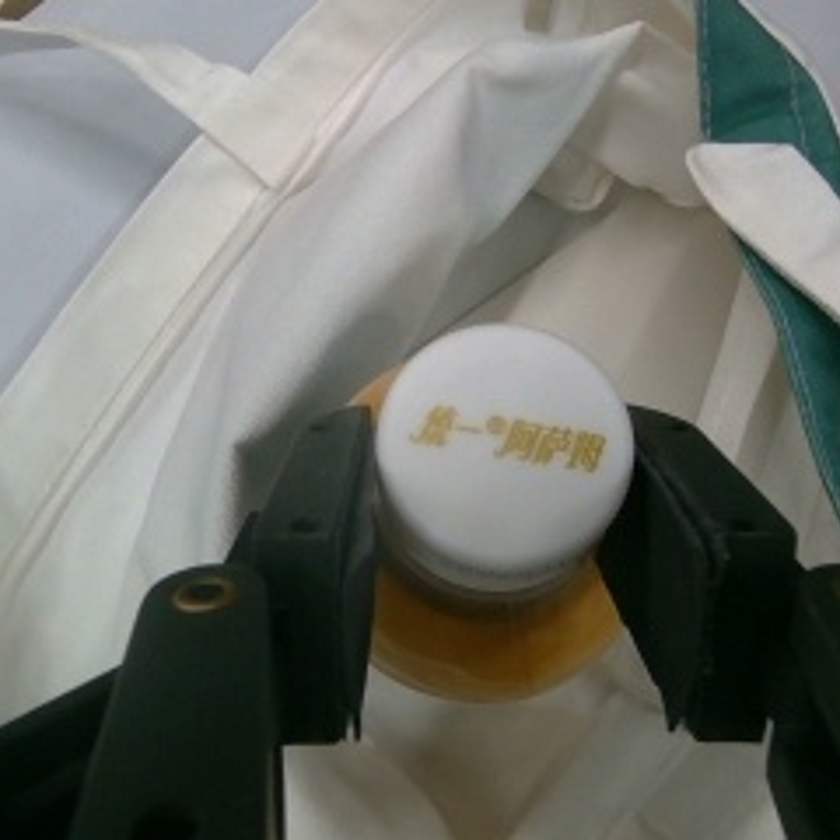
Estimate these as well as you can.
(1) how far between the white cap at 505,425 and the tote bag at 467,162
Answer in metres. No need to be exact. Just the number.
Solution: 0.13
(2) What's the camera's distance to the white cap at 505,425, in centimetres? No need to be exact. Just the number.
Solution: 9
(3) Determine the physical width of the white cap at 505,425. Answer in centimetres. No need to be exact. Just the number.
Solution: 3
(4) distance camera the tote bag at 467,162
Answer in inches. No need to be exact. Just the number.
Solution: 8
